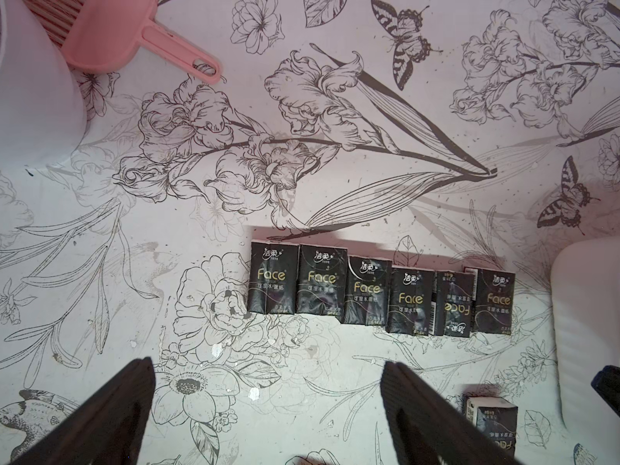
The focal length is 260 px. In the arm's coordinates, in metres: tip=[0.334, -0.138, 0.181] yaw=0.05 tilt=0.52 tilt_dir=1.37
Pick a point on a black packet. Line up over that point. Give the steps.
Black packet: pixel (272, 283)
Going straight down, the gripper lands at: (248, 292)
Gap right in the image ≈ 0.022 m
Gap up in the image ≈ 0.008 m
Image right, in the arm's axes = (cos(yaw), sin(yaw)) = (cos(0.05), sin(0.05)) = (0.999, 0.050)
Image up, in the arm's axes = (-sin(yaw), cos(yaw)) = (-0.050, 0.999)
Move = gap right × image right + gap up × image up = 0.022 × (0.999, 0.050) + 0.008 × (-0.050, 0.999) = (0.022, 0.009) m
Goal = tip + move = (0.334, -0.138) + (0.022, 0.009) = (0.356, -0.129) m
Length of the move = √(0.022² + 0.009²) = 0.024 m
Lined up before the move (within 0.02 m)? 0.024 ≥ 0.02, so no
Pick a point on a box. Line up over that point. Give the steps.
Box: pixel (368, 278)
Going straight down, the gripper lands at: (248, 292)
Gap right in the image ≈ 0.116 m
Gap up in the image ≈ 0.010 m
Image right, in the arm's axes = (cos(yaw), sin(yaw)) = (cos(0.05), sin(0.05)) = (0.999, 0.050)
Image up, in the arm's axes = (-sin(yaw), cos(yaw)) = (-0.050, 0.999)
Move = gap right × image right + gap up × image up = 0.116 × (0.999, 0.050) + 0.010 × (-0.050, 0.999) = (0.115, 0.016) m
Goal = tip + move = (0.334, -0.138) + (0.115, 0.016) = (0.449, -0.122) m
Length of the move = √(0.115² + 0.016²) = 0.116 m
Lined up before the move (within 0.02 m)? 0.116 ≥ 0.02, so no
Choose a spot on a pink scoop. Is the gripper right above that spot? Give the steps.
Pink scoop: pixel (115, 26)
Going straight down, the gripper lands at: (248, 292)
Gap right in the image ≈ -0.124 m
Gap up in the image ≈ 0.232 m
Image right, in the arm's axes = (cos(yaw), sin(yaw)) = (cos(0.05), sin(0.05)) = (0.999, 0.050)
Image up, in the arm's axes = (-sin(yaw), cos(yaw)) = (-0.050, 0.999)
Move = gap right × image right + gap up × image up = -0.124 × (0.999, 0.050) + 0.232 × (-0.050, 0.999) = (-0.135, 0.226) m
Goal = tip + move = (0.334, -0.138) + (-0.135, 0.226) = (0.199, 0.088) m
Length of the move = √((-0.135)² + 0.226²) = 0.263 m
Lined up (within 0.02 m)? 0.263 ≥ 0.02, so no
